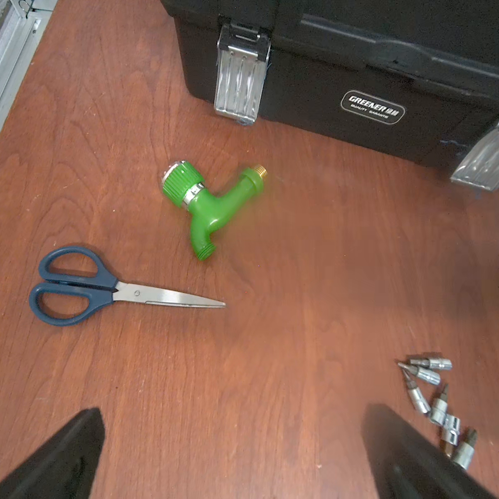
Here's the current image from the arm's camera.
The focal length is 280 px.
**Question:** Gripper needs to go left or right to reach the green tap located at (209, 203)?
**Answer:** left

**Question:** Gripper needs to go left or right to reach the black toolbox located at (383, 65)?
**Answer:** right

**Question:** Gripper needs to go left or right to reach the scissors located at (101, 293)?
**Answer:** left

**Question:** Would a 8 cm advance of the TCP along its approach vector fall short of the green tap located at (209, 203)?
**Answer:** yes

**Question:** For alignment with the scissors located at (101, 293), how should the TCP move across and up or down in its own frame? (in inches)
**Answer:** left by 4.6 in, down by 1.9 in

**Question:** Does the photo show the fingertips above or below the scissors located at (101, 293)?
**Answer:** below

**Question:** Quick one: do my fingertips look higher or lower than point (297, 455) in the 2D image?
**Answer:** higher

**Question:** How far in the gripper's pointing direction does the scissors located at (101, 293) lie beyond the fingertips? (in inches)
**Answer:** ~5.6 in

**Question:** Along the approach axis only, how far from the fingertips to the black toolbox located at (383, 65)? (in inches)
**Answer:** ~8.2 in

